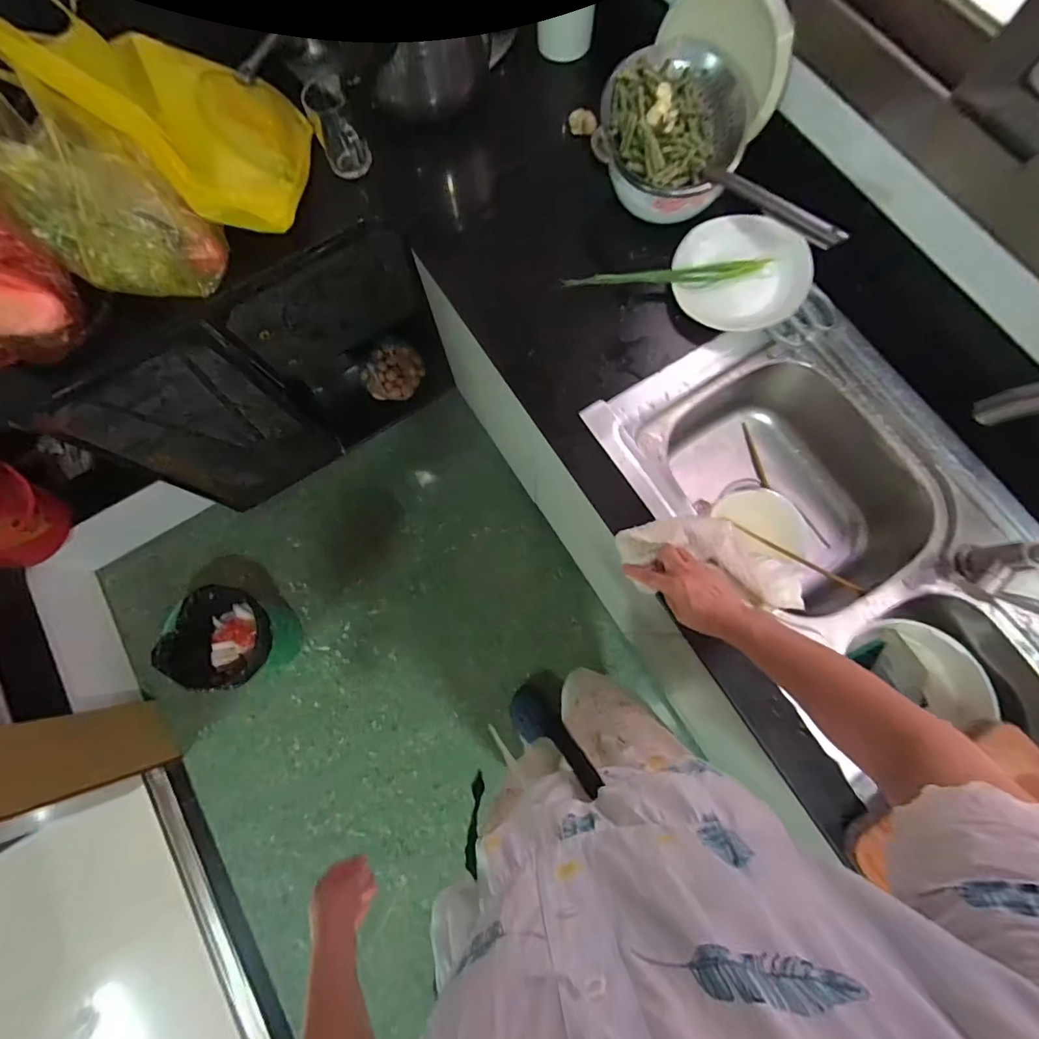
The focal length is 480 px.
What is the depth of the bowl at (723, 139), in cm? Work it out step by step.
Endpoints: (673, 41), (673, 225)
Actual size ≈ 27.8 cm
Size in pixels = 225 - 41 = 184 px
Depth = focal length * actual size / size in pixels = 480 * 27.8 / 184 = 72.5 cm
